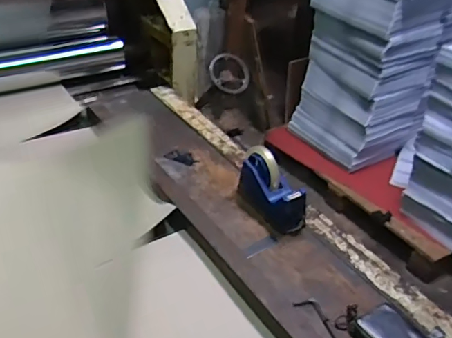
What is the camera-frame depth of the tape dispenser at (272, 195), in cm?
93.0
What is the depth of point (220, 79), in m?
1.343
